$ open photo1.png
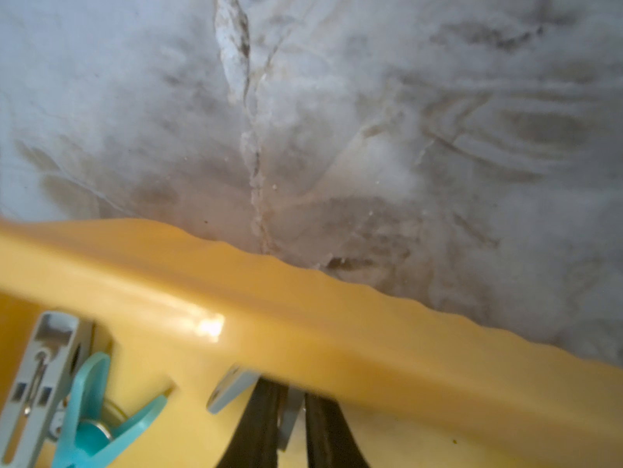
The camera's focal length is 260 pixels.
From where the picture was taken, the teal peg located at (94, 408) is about 9.3 centimeters away.
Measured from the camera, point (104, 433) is 9.2 centimeters away.
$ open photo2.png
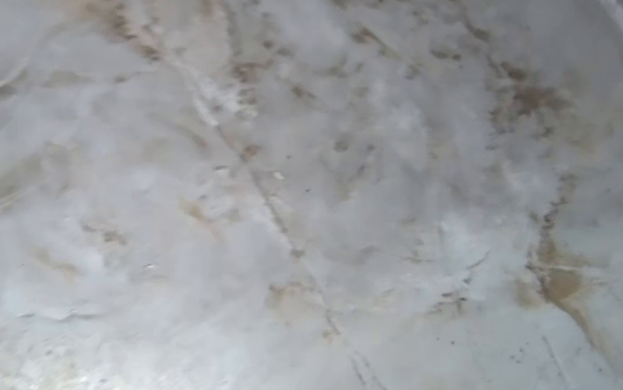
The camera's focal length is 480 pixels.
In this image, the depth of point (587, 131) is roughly 16.9 centimeters.
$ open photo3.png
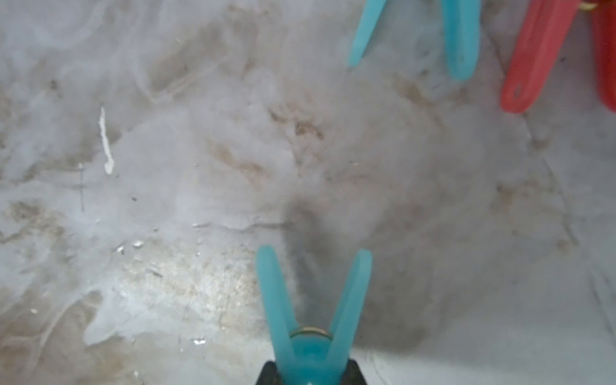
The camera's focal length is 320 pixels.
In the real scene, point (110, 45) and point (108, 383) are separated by 10.8 centimeters, point to point.
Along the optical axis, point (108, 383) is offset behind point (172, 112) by 2.4 centimeters.
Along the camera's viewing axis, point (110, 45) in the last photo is 9.0 centimeters out.
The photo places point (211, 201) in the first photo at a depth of 9.0 centimeters.
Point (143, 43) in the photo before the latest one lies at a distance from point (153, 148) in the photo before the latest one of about 3.1 centimeters.
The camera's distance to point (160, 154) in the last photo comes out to 9.6 centimeters.
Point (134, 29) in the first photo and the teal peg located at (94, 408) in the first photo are 12.7 centimeters apart.
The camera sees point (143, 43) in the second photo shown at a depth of 15.2 centimeters.
